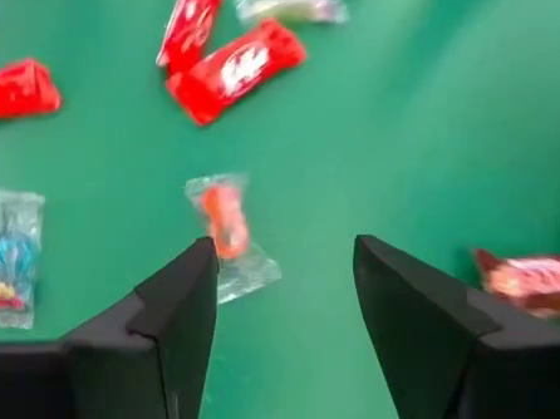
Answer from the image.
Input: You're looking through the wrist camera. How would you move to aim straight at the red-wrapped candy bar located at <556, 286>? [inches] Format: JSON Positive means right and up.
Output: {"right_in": 6.6, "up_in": -2.9}
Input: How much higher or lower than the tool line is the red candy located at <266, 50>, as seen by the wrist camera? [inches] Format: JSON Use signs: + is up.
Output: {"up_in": 1.9}
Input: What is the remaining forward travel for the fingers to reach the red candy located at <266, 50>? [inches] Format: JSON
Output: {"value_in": 7.8}
